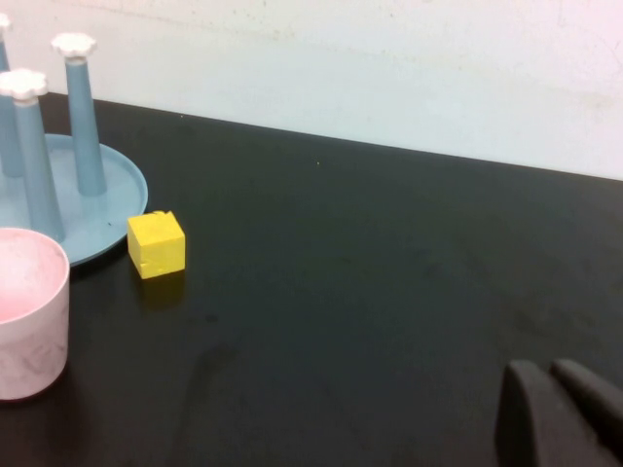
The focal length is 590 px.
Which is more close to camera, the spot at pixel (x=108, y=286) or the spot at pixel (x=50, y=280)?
The spot at pixel (x=50, y=280).
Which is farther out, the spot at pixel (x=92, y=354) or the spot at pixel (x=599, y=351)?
The spot at pixel (x=599, y=351).
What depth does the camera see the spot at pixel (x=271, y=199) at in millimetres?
About 416 millimeters.
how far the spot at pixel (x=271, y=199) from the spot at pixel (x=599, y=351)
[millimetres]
About 228 millimeters.
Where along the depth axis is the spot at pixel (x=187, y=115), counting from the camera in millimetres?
About 488 millimeters.
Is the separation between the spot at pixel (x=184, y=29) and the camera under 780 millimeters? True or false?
True.
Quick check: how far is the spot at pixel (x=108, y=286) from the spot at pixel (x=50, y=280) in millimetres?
About 52 millimeters.
